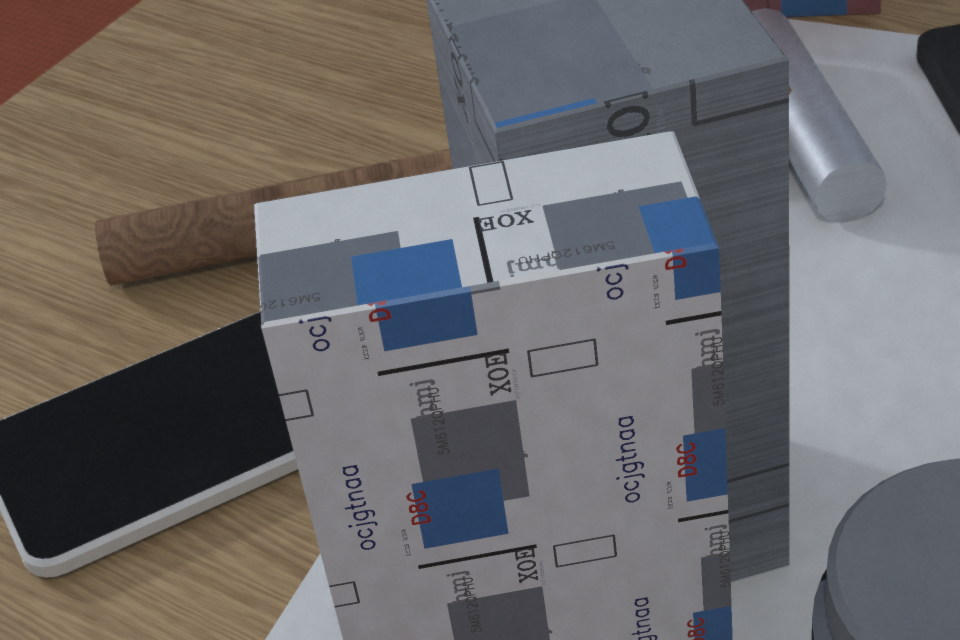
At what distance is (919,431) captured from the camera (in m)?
0.562

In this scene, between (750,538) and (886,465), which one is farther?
(886,465)

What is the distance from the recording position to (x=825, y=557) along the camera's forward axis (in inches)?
20.77

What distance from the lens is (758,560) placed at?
52.1 centimetres

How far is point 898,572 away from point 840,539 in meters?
0.016

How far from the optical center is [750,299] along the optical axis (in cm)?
45.5

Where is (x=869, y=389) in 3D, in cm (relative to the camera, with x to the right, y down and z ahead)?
(12.8, 2.3, 57.9)

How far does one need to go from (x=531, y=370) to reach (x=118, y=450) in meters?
0.267

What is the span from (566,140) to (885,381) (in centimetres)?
21.5

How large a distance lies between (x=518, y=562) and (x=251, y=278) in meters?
0.295

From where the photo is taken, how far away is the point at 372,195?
1.201 ft

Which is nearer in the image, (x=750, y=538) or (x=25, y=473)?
(x=750, y=538)

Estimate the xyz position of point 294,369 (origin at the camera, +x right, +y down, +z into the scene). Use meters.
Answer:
(-0.036, 0.010, 0.347)

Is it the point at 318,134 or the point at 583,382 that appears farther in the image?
the point at 318,134

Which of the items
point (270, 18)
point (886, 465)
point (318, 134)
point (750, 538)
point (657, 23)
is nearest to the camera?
point (657, 23)

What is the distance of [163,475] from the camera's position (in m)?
0.575

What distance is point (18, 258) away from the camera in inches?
27.13

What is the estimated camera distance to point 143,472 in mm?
577

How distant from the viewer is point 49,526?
0.563 m

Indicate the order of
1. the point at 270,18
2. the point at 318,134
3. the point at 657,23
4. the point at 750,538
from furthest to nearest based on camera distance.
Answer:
1. the point at 270,18
2. the point at 318,134
3. the point at 750,538
4. the point at 657,23

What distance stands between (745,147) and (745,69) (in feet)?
0.072

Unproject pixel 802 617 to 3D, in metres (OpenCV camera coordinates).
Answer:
(0.093, 0.086, 0.512)
